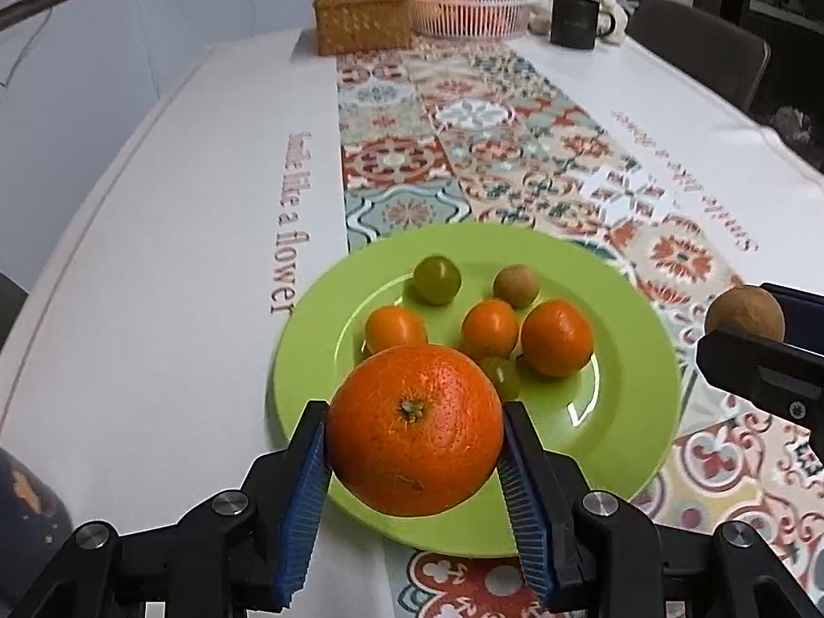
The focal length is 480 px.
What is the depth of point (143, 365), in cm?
27.1
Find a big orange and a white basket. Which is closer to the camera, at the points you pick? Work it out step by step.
Big orange: pixel (412, 432), depth: about 8.6 cm
White basket: pixel (490, 10), depth: about 72.5 cm
Depths: 8.6 < 72.5
Closer: big orange
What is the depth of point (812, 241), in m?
0.34
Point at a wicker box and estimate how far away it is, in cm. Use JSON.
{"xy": [365, 13], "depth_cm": 67.0}
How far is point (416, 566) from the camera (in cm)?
18.6
